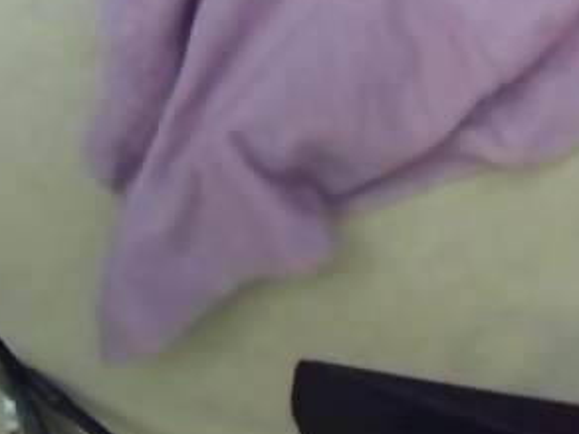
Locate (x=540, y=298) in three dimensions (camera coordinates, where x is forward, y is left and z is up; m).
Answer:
(0.238, -0.094, -0.029)

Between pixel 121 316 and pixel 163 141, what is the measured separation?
0.193 feet

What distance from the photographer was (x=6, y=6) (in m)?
0.200

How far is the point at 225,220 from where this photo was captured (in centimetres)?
19.6

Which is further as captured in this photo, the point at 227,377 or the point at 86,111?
the point at 227,377

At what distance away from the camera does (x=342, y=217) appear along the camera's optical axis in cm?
22.6

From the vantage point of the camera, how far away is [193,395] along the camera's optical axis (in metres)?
0.253

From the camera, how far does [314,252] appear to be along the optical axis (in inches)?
7.89

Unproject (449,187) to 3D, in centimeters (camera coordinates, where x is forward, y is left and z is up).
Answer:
(22.3, -5.4, 0.9)

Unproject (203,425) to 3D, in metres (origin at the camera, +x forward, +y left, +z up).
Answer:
(0.259, 0.031, -0.082)

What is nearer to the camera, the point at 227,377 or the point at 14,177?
the point at 14,177

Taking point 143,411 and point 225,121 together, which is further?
point 143,411

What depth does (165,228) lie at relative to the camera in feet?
0.648

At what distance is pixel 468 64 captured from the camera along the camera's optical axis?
208 mm

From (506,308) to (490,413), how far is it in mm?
177

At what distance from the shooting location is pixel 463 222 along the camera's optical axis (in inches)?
8.94

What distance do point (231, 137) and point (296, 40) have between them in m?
0.040

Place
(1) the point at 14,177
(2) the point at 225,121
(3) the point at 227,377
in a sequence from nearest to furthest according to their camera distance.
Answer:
(2) the point at 225,121, (1) the point at 14,177, (3) the point at 227,377

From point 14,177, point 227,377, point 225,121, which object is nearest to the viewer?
point 225,121

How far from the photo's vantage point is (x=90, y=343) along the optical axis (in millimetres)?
246

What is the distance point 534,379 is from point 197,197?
15.3 centimetres

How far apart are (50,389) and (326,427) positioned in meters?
0.182

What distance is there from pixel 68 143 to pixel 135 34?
0.045 m
